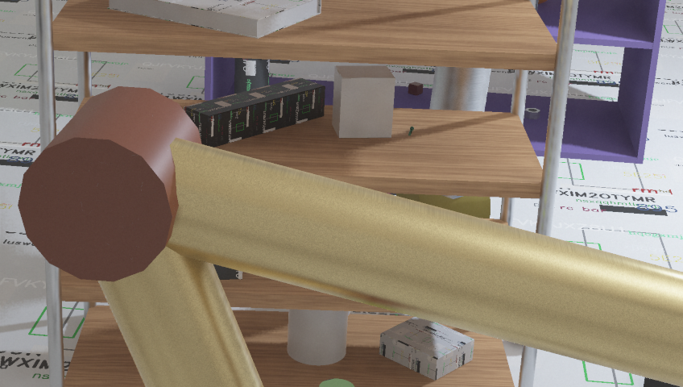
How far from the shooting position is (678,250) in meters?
1.99

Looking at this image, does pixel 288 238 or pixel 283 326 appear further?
pixel 283 326

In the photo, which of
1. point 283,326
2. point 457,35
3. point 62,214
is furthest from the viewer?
point 283,326

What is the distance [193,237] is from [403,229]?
0.13 meters

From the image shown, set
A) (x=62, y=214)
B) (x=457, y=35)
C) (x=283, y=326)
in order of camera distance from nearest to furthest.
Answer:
(x=62, y=214)
(x=457, y=35)
(x=283, y=326)

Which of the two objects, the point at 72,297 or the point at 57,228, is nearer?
the point at 57,228

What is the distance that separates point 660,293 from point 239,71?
156.2 centimetres

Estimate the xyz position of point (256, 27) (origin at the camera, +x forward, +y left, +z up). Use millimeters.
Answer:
(1342, 86, 167)

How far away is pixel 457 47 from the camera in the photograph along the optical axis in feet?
4.42

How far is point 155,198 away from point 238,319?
870 millimetres

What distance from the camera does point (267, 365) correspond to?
1574mm

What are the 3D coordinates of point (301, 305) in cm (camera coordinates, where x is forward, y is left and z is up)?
(144.3, 4.3, -12.2)

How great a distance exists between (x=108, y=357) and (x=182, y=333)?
28.50 inches

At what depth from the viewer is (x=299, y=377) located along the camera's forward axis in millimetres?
1551

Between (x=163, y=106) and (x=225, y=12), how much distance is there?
47.9 cm

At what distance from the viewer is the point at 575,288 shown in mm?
852

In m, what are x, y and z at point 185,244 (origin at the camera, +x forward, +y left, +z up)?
(0.855, 0.100, -0.033)

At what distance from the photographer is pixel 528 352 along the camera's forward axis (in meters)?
1.46

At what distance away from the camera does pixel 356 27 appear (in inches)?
55.18

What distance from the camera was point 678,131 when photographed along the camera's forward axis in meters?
2.50

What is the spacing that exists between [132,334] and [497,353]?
2.690ft

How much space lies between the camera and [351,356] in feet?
5.26
